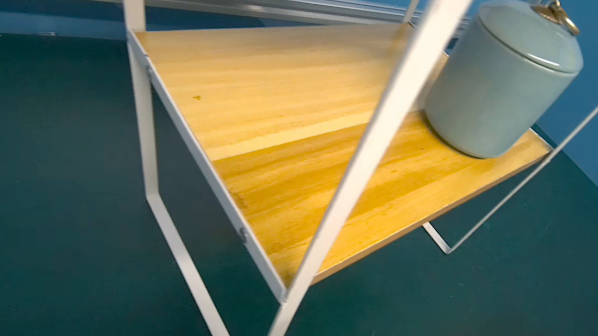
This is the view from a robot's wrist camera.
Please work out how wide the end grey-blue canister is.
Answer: Best guess: 6.9 cm.
